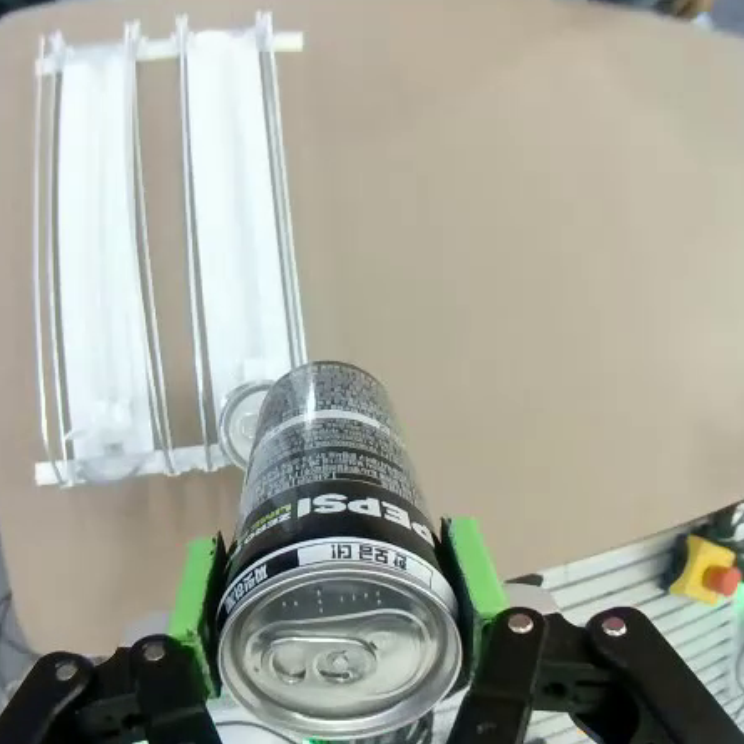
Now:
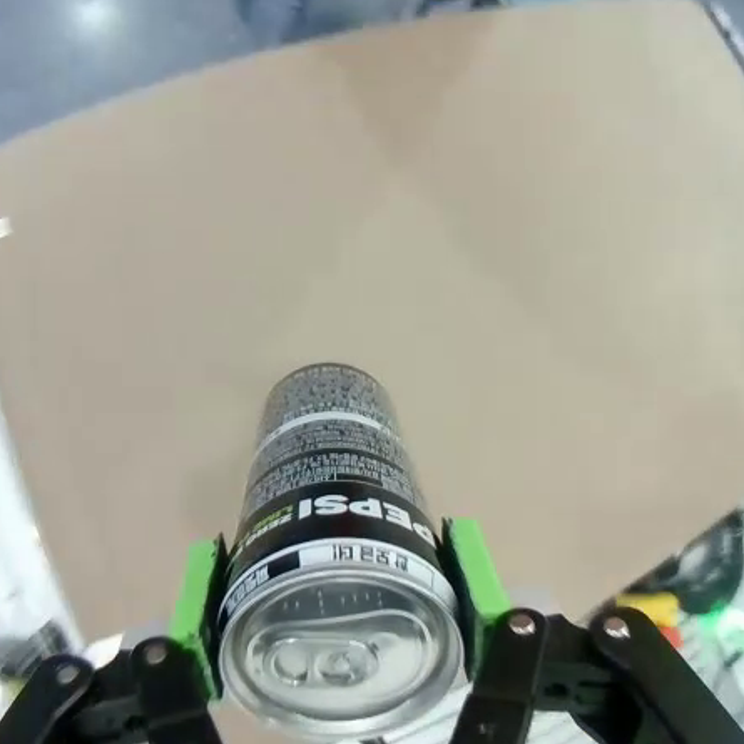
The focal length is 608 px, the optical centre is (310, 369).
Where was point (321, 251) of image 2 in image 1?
[570, 160]
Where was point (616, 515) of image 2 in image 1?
[728, 443]
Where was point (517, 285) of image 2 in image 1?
[693, 239]
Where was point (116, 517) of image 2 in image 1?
[368, 315]
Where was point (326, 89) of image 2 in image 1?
[585, 47]
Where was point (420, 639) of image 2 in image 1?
moved
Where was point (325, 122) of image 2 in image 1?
[582, 70]
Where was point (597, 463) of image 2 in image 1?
[723, 396]
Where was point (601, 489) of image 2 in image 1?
[722, 417]
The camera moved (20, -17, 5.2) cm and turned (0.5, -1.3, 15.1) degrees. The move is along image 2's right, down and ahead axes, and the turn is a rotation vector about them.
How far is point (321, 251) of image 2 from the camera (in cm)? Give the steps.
Same point in image 1: (570, 160)
Lens distortion: too large to triangulate
Depth ~ 49.0 cm
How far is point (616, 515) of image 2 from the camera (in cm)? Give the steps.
Same point in image 1: (728, 443)
Lens distortion: too large to triangulate
Depth ~ 49.0 cm
